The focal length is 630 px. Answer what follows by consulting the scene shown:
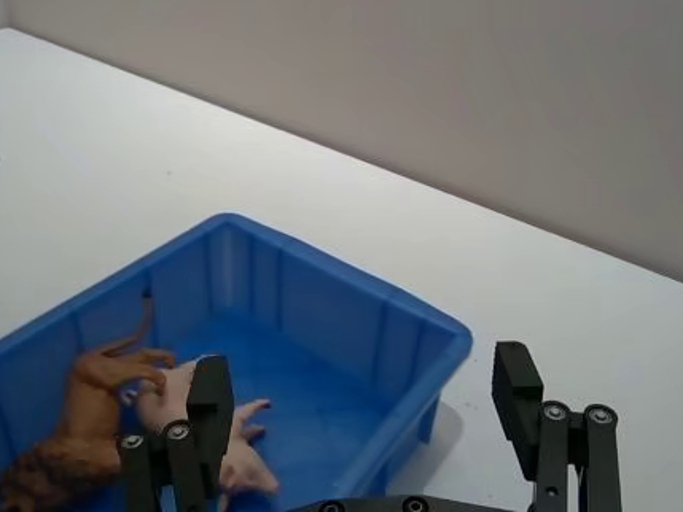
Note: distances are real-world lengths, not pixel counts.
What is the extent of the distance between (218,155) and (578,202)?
0.331 meters

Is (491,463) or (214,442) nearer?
(214,442)

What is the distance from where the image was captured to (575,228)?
527 mm

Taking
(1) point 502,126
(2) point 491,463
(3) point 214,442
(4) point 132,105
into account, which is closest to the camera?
(3) point 214,442

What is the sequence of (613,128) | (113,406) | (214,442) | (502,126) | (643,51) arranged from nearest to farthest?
1. (214,442)
2. (113,406)
3. (643,51)
4. (613,128)
5. (502,126)

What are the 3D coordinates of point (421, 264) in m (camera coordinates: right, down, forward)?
(0.061, 0.006, 0.485)

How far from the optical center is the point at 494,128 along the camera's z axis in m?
0.524

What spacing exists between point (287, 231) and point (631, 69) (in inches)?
11.27

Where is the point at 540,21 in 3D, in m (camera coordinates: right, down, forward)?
(0.151, -0.178, 0.461)

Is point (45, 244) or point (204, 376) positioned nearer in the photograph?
point (204, 376)

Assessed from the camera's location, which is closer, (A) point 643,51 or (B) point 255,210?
(A) point 643,51

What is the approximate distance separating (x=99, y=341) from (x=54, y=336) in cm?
3.0

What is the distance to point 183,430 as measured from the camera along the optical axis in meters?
0.152

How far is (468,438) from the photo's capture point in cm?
35.7

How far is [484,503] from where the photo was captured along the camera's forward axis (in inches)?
12.81

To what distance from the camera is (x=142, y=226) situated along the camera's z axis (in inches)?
19.67

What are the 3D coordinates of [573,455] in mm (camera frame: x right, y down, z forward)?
(55, 47, 152)

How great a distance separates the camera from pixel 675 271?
49.6cm

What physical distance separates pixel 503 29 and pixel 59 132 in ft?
1.424

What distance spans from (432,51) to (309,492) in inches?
14.44

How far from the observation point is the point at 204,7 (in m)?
0.641

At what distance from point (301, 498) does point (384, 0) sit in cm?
40.1

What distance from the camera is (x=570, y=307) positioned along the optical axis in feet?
1.492
